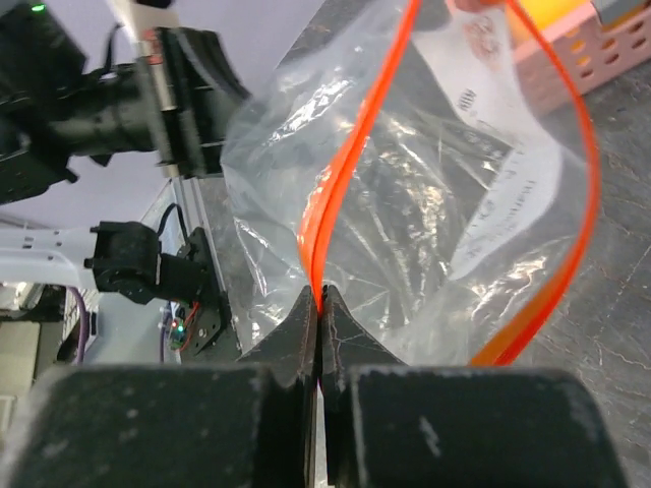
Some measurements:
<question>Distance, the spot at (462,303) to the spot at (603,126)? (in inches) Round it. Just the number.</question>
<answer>6</answer>
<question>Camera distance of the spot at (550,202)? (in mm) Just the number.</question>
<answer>276</answer>
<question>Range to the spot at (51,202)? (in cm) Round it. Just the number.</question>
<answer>74</answer>
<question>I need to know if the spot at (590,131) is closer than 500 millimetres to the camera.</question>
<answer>Yes</answer>
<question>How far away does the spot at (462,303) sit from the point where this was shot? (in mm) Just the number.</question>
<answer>295</answer>
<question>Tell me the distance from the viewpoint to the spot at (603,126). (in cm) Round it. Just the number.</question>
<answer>27</answer>
